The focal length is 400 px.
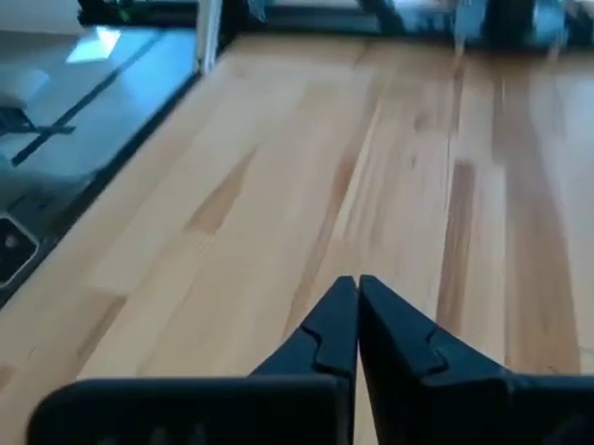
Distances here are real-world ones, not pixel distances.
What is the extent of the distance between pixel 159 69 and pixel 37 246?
0.308 meters

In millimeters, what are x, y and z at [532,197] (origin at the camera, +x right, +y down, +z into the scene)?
(197, -21, 323)

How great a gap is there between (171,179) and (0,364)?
0.642 ft

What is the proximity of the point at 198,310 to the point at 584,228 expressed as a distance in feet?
0.980

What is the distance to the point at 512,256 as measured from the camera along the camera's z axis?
11.34 inches

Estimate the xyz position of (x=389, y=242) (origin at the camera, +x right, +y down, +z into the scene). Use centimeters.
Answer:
(7.3, 1.6, 31.2)

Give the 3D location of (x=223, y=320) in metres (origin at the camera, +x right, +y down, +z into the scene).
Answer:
(-0.051, 0.069, 0.287)

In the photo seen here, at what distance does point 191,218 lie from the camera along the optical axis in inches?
14.12

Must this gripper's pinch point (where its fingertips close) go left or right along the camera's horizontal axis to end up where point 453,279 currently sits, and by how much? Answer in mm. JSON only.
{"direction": "right", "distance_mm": 96}

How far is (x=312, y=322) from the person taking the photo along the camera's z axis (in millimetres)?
77

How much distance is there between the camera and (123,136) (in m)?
0.431

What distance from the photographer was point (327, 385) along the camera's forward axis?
0.036 m

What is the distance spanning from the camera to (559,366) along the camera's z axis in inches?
9.18

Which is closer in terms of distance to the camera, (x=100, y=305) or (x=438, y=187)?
(x=100, y=305)

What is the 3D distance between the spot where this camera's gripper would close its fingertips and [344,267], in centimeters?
19.6

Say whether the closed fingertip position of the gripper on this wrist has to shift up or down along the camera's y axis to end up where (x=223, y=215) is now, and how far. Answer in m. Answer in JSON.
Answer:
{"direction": "up", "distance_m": 0.025}

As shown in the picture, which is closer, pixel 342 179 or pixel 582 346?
pixel 582 346

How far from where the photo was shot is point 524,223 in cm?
30.7

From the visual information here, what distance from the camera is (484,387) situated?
0.041m

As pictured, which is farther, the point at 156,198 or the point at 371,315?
the point at 156,198

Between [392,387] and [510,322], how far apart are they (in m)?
0.226

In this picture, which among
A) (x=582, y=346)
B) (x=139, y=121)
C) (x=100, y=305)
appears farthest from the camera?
(x=139, y=121)

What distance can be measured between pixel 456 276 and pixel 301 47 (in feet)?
1.305

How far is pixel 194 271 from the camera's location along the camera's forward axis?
32.0 cm

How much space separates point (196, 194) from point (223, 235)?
2.44 inches

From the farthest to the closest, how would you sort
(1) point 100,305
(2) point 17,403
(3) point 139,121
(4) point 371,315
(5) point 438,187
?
1. (3) point 139,121
2. (5) point 438,187
3. (1) point 100,305
4. (2) point 17,403
5. (4) point 371,315

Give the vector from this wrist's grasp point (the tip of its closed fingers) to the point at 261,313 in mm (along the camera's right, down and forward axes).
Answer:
(-42, 45, 179)
